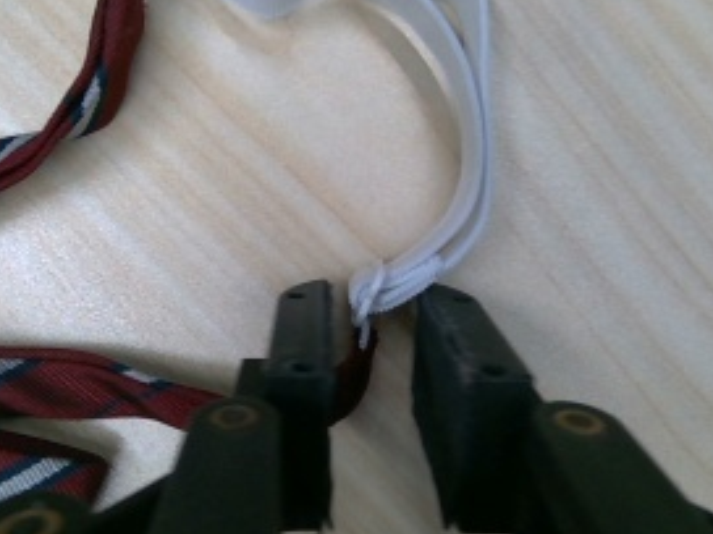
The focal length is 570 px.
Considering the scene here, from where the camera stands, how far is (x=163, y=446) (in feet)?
0.316

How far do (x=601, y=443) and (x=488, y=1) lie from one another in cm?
8.5

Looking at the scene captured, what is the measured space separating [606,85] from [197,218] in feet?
0.274

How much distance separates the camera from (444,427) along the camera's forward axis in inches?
3.05

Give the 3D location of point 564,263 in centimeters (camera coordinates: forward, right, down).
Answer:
(11.6, 4.1, -0.1)

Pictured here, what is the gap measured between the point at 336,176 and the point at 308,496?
0.201ft

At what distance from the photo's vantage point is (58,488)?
85 mm

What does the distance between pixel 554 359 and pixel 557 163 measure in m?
0.039

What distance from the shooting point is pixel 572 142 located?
0.115 meters

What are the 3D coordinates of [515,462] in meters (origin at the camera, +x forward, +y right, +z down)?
(0.072, 0.020, 0.025)

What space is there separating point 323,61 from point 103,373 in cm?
7.1

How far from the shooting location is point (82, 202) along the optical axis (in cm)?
10.9

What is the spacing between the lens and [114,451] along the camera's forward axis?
0.313 ft

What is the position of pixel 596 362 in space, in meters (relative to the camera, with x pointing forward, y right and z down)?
(0.118, 0.048, 0.019)

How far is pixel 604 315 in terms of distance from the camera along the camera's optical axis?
117 millimetres

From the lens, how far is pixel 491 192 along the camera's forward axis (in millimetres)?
106

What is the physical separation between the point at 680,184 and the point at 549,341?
4.0cm

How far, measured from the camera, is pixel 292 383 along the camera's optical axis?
70 millimetres
